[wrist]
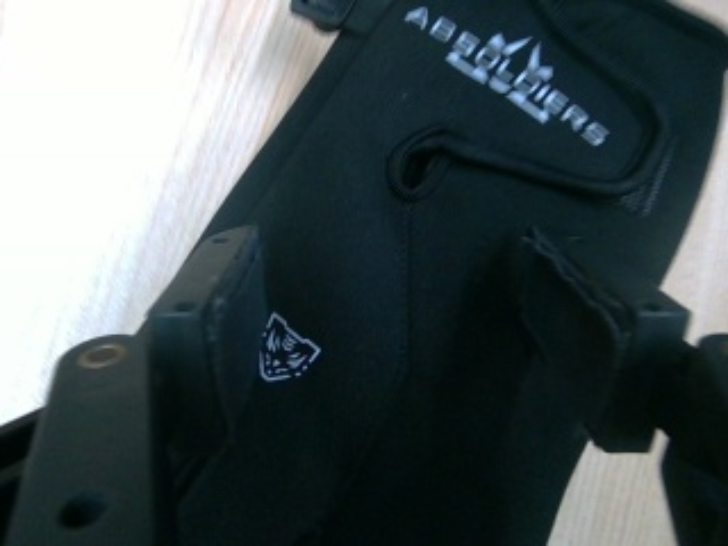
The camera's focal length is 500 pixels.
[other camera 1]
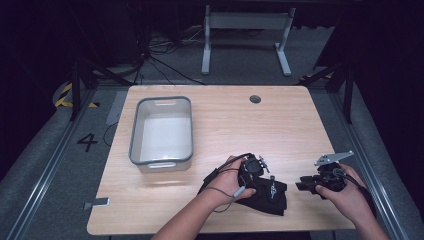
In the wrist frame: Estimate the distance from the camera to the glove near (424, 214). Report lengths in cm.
About 9.7 centimeters.
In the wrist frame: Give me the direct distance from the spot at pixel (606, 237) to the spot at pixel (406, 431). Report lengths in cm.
About 5.7 centimeters.
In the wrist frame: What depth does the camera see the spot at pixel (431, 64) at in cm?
About 9.8 centimeters.
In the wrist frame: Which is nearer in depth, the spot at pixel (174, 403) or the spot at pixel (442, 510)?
The spot at pixel (174, 403).
